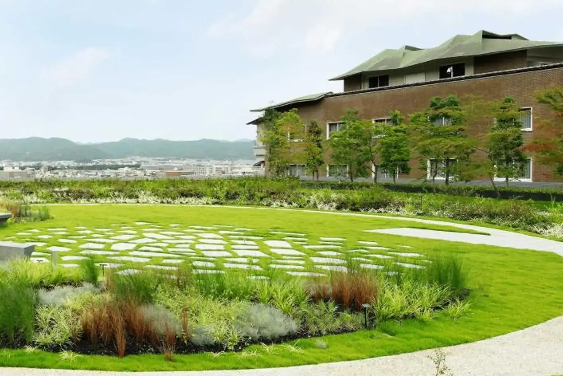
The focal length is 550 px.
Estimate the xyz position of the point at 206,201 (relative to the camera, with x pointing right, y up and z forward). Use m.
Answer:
(-3.35, -0.59, 23.61)

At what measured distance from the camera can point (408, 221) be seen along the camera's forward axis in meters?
18.1

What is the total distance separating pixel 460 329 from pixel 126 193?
19652mm

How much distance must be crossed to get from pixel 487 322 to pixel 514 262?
4.47 m

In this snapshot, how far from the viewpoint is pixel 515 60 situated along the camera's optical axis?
3684cm

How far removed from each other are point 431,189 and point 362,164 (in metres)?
7.03

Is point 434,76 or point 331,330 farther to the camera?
point 434,76

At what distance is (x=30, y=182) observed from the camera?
1073 inches

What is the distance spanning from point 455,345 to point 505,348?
1.44ft

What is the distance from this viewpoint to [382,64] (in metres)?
44.4

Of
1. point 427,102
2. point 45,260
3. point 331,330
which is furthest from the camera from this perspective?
point 427,102

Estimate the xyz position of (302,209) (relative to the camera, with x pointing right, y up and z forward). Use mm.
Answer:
(647, -772, 21746)

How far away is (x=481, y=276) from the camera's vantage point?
9.66m

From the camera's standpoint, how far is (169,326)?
5.55 metres

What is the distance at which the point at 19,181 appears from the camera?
27.0 m

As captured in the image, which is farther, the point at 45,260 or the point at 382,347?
the point at 45,260

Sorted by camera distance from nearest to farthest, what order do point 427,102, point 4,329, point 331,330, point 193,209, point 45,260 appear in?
point 4,329 → point 331,330 → point 45,260 → point 193,209 → point 427,102

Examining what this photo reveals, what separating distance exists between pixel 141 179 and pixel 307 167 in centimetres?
1140

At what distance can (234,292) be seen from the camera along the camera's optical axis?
6.91 m

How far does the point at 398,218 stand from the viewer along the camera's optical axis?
1901cm

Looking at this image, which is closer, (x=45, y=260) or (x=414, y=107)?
(x=45, y=260)

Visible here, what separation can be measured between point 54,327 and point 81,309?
34 cm

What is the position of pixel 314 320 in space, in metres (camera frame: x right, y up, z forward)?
(0.31, -1.46, 6.47)
